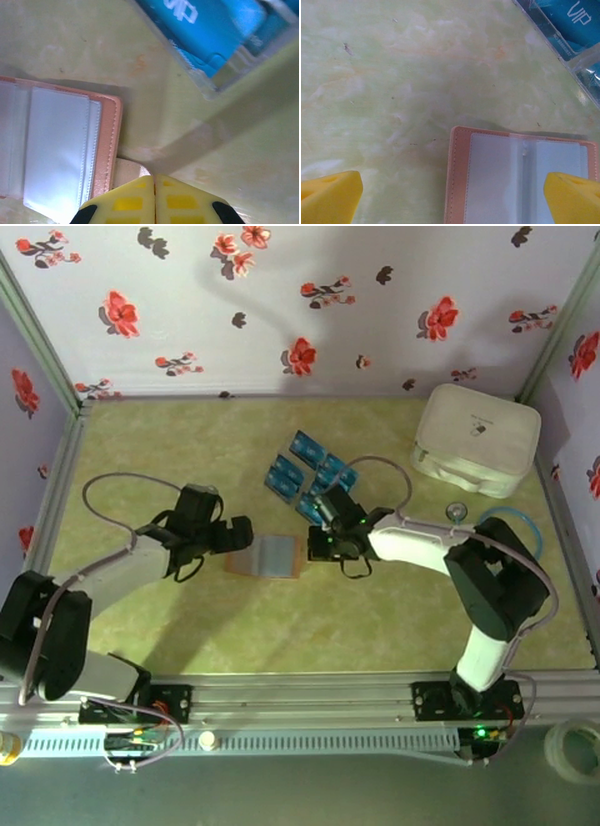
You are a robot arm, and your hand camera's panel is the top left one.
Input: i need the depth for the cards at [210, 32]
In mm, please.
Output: Roughly 72 mm.
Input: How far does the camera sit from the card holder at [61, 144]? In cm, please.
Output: Roughly 13.0 cm.
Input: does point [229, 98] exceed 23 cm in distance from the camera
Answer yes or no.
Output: No.
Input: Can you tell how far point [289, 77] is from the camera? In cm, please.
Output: Roughly 9.0 cm.
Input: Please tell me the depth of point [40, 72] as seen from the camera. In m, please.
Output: Roughly 0.147 m.
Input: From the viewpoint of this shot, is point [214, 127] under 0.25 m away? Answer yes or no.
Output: Yes.
